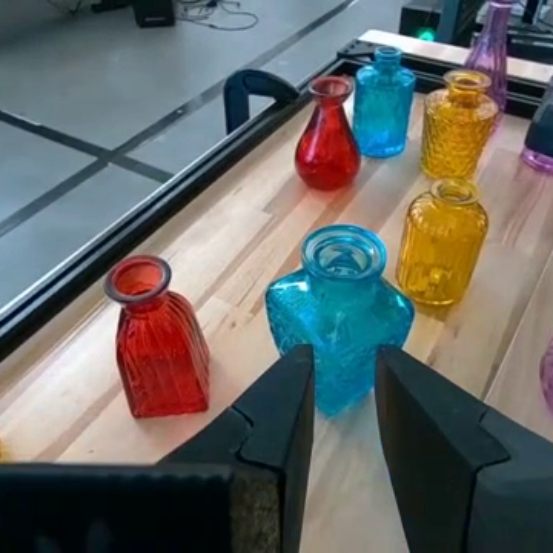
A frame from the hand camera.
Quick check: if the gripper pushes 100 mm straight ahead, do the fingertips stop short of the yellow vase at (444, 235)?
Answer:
yep
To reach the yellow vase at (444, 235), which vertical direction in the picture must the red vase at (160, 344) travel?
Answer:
up
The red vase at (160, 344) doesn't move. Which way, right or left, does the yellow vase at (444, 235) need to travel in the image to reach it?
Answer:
left
